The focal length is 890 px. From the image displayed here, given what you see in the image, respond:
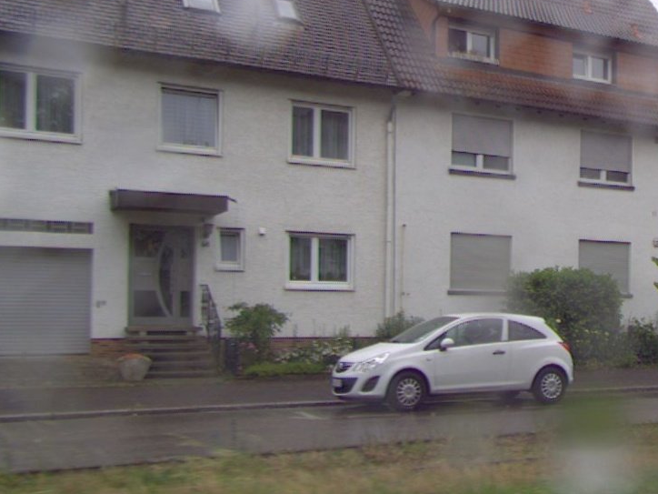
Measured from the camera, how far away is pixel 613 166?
24065 mm

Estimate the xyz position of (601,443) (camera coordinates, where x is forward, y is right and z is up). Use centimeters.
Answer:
(840, 263, -186)

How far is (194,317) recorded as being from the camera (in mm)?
20435

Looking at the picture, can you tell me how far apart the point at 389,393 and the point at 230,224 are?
8389 millimetres

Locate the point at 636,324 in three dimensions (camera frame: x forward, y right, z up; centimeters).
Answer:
(2097, 747, -179)

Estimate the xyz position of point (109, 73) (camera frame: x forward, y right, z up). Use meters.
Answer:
(20.14, -4.32, 3.40)

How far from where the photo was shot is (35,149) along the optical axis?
775 inches

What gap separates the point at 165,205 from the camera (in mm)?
20386

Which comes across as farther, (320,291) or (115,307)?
(320,291)

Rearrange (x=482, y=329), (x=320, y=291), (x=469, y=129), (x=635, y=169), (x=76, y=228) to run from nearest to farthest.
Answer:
1. (x=482, y=329)
2. (x=76, y=228)
3. (x=320, y=291)
4. (x=469, y=129)
5. (x=635, y=169)

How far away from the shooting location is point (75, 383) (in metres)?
16.0

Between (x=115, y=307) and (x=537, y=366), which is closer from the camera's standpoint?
(x=537, y=366)

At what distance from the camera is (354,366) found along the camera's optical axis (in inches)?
536

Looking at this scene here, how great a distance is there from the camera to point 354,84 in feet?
71.5

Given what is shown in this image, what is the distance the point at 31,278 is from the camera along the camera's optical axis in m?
19.9

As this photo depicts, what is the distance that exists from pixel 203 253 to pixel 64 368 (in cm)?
406

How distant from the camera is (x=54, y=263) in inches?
787

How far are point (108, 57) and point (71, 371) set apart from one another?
647 centimetres

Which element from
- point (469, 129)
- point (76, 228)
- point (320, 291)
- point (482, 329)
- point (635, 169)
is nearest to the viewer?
point (482, 329)

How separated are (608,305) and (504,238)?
3321 millimetres

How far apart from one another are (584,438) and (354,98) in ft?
45.8

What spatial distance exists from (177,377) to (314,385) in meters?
2.57

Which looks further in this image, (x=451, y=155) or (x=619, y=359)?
(x=451, y=155)
